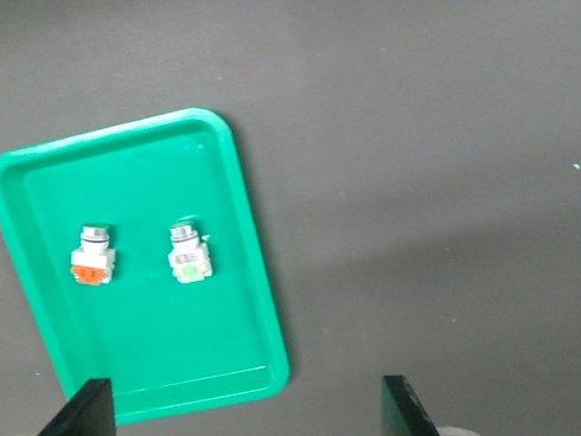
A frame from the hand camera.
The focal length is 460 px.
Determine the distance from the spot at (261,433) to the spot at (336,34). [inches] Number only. 18.6
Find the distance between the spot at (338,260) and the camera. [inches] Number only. 20.3
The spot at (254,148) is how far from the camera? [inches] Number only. 19.3
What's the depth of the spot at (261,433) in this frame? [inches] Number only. 22.3
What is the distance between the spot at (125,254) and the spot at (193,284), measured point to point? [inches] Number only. 3.3
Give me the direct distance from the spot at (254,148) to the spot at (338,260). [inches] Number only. 6.1
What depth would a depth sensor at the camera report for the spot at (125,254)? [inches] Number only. 20.2
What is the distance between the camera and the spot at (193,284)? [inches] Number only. 20.5
